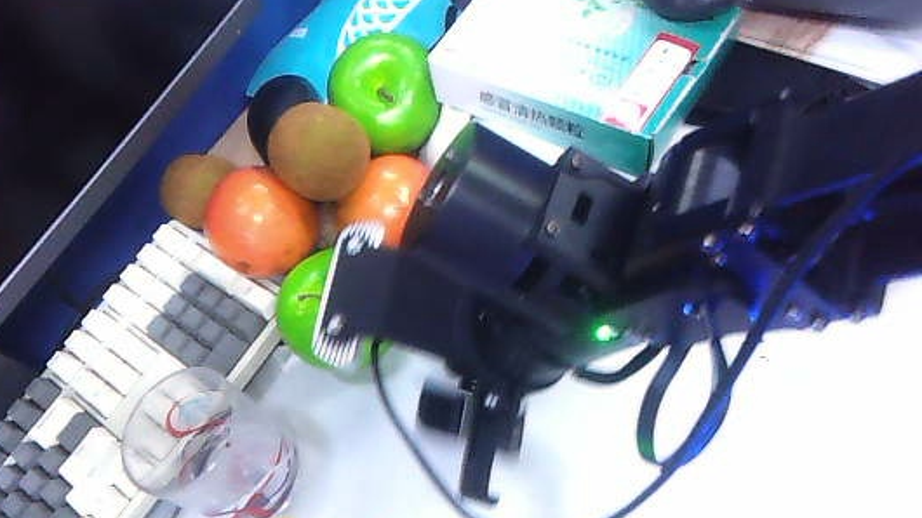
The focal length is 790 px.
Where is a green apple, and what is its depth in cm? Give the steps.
Location: (378, 82)
Edges: (351, 43), (428, 135)
Apparent size = sqrt((428 - 351)^2 + (135 - 43)^2) = 120 px
True size ≈ 8.0 cm
Distance from the camera = focal length * true size / apparent size = 790 * 8.0 / 120 = 52.7 cm
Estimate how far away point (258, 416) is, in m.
0.48
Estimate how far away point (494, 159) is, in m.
0.29
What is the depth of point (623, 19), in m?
0.46
